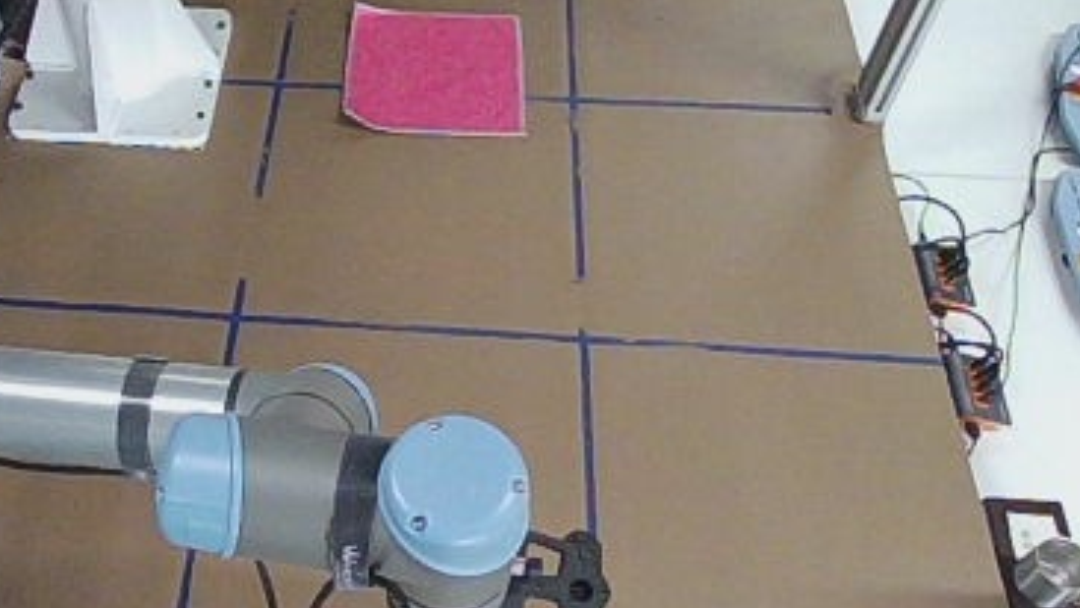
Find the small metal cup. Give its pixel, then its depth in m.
(1049, 574), 1.079 m
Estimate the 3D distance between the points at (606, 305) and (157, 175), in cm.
58.0
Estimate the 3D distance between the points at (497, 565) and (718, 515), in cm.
62.8
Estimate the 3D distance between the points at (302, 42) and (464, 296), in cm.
49.7
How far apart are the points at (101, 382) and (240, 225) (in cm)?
65.6
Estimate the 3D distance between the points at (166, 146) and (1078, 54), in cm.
134.8
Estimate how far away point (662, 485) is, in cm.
112.9
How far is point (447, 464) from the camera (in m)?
0.54
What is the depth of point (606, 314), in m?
1.25
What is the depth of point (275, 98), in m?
1.47
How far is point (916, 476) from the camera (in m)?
1.14
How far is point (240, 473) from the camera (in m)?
0.56
